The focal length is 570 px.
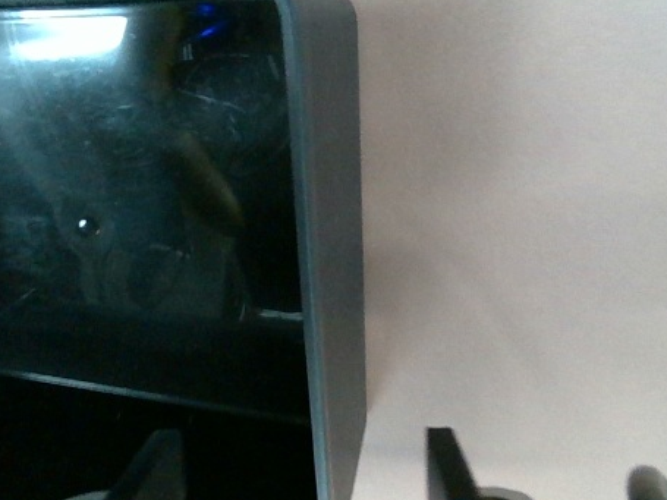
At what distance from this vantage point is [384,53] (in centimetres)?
23.9

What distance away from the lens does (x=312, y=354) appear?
16.6 centimetres

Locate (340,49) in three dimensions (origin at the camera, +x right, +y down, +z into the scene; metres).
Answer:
(0.003, -0.069, 0.193)

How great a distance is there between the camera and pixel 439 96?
0.788 ft

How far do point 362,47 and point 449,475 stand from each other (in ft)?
0.58

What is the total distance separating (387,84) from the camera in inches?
9.60

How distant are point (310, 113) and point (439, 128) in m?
0.12

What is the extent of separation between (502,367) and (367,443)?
0.322 ft

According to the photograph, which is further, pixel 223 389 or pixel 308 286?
pixel 223 389

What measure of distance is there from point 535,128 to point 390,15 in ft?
0.25

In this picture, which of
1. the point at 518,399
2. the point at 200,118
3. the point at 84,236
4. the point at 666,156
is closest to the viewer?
the point at 666,156

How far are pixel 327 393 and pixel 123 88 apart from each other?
7.37 inches

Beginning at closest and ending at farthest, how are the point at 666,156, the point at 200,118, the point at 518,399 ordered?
the point at 666,156, the point at 200,118, the point at 518,399

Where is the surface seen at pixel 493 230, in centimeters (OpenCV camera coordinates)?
(7.3, -0.9, 26.0)

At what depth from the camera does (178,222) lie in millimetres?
300

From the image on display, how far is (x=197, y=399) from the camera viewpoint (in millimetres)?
349

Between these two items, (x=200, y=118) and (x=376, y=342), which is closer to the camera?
(x=200, y=118)

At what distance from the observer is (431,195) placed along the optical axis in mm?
260

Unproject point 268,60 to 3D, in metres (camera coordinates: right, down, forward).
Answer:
(-0.028, -0.083, 0.247)

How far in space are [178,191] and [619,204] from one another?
209 millimetres

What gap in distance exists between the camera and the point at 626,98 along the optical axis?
0.723ft

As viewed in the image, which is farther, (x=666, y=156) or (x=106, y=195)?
(x=106, y=195)

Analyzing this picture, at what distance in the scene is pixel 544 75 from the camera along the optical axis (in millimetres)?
225
